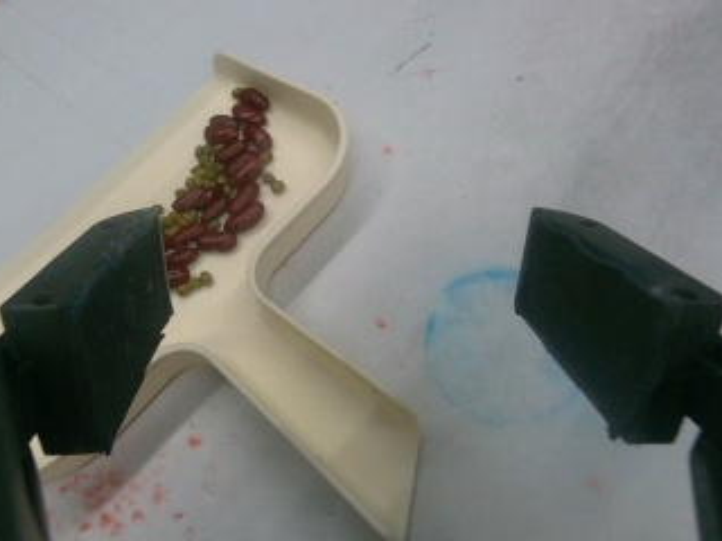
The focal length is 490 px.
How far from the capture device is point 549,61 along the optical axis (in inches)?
7.87

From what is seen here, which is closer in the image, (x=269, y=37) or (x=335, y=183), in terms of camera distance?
(x=335, y=183)

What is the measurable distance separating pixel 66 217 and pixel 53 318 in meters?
0.16

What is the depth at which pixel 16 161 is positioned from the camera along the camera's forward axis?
0.23 meters

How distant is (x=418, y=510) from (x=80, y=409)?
3.69 inches

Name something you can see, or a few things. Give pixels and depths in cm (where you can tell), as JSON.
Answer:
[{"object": "beans", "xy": [217, 204], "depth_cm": 18.7}, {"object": "faint blue ring", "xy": [488, 339]}, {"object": "handle", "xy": [292, 339], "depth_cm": 15.9}]

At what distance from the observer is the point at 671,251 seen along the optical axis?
0.508 feet

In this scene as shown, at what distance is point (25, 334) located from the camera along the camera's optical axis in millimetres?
67

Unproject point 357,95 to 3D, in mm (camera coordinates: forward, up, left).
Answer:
(209, 75, 2)

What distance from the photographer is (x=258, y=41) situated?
0.24 meters

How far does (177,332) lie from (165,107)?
120 mm

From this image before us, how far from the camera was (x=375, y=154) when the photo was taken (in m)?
0.19

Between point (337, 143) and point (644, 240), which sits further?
point (337, 143)

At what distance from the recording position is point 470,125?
0.627ft

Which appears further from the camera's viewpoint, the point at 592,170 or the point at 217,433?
the point at 592,170

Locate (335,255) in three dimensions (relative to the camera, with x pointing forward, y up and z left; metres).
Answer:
(0.173, 0.005, 0.009)

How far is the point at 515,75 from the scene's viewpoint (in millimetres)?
199

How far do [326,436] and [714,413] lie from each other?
9.6cm
